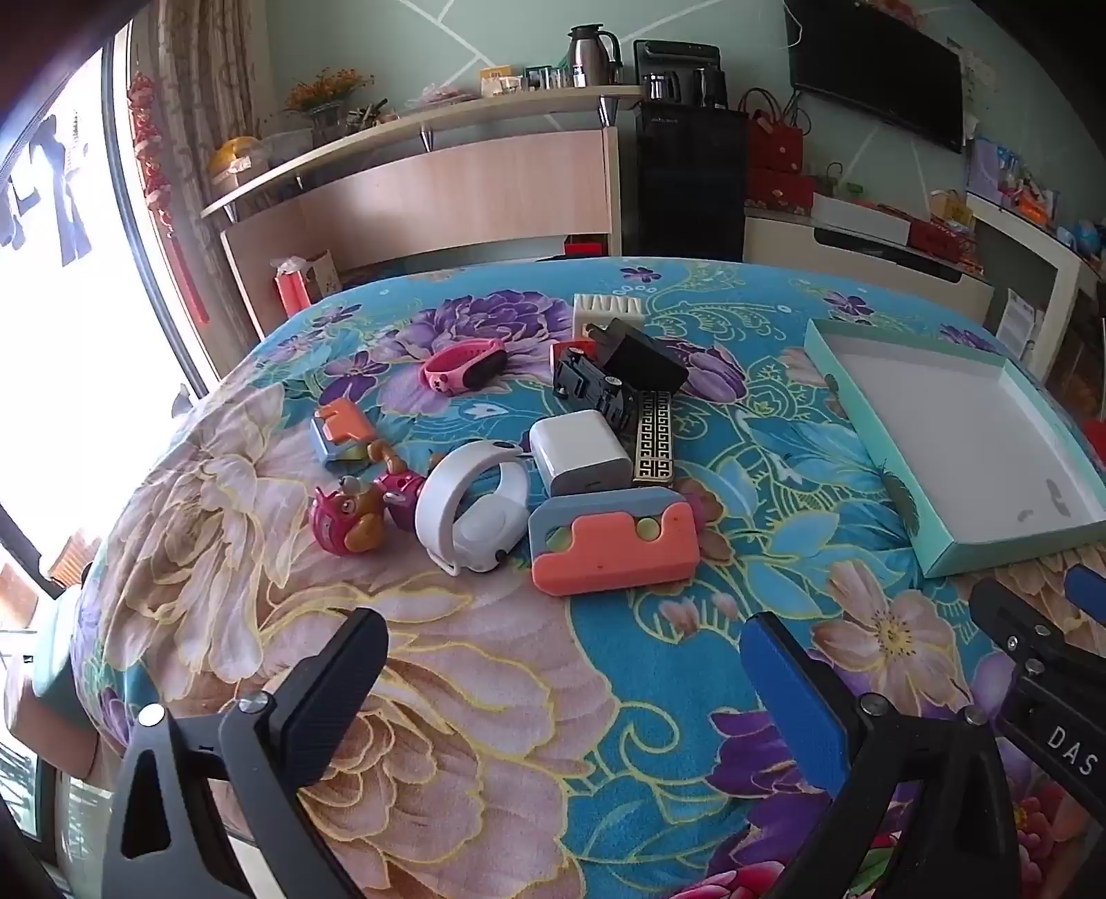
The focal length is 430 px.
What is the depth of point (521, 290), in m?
0.42
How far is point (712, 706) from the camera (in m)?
0.14
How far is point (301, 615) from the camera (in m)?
0.18
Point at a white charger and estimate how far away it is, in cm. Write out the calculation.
Pixel: (581, 450)
Opposite edges: (535, 464), (622, 445)
Size in pixels = √((622 - 535)² + (464 - 445)²) = 89 px
Real size ≈ 4.4 cm
Depth = focal length · real size / size in pixels = 430 · 4.4 / 89 = 21.3 cm
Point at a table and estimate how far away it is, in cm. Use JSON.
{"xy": [450, 727], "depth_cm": 14.1}
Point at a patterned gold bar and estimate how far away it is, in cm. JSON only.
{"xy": [655, 436], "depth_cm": 22.6}
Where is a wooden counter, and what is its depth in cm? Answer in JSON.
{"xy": [443, 187], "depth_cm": 119.0}
